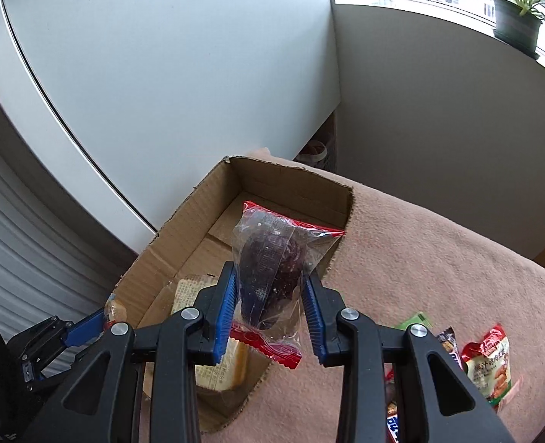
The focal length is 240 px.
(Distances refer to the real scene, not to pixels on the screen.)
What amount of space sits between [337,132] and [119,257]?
28.47 inches

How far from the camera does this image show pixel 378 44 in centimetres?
41.5

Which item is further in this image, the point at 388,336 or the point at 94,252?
the point at 94,252

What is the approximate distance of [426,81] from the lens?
0.41 meters

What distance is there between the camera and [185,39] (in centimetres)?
20.5

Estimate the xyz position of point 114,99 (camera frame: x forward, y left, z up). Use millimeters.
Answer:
(177, 162, 123)

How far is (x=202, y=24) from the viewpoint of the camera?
21.0 centimetres

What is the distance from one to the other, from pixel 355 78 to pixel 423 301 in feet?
1.94

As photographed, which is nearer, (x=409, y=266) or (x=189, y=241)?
(x=409, y=266)

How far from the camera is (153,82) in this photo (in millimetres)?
205

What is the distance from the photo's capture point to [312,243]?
0.10 metres

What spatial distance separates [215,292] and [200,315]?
0.049 ft

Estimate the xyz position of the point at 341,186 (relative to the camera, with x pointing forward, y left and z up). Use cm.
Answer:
(21.6, -6.6, 3.3)

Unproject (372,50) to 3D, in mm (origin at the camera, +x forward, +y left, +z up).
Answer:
(440, -258, 427)

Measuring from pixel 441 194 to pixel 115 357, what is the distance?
0.86 meters

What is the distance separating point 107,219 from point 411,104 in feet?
2.27

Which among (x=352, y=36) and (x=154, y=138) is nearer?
(x=154, y=138)

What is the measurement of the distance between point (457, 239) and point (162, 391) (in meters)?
0.30

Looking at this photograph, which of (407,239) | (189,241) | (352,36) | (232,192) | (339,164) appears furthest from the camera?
(339,164)

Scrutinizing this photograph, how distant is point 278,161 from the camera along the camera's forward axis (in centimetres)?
34.4

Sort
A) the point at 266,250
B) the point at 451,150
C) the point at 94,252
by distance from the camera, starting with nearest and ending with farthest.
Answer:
the point at 266,250 → the point at 94,252 → the point at 451,150

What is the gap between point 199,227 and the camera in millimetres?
278

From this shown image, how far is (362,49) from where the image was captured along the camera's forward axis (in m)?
0.45
